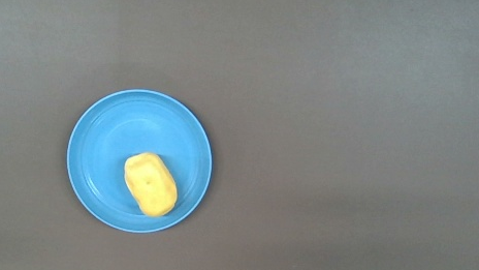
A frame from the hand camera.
Prompt: Would recording the width of the yellow potato in place of the width of the blue plate @ [131, 122] overestimate or underestimate the true width of the blue plate @ [131, 122]?
Response: underestimate

Prompt: With sorted(objs, key=lambda o: o.x), would the yellow potato appear before or after a detection at the image's centre column?
Response: before

Prompt: Suppose the image is cut down the middle and the two halves trade places. Would the yellow potato then sit in the left-hand half?
Response: no

Prompt: Standing equally far from each, which of the yellow potato or the blue plate @ [131, 122] would call for the shorter focal length to fill the shot?
Response: the blue plate

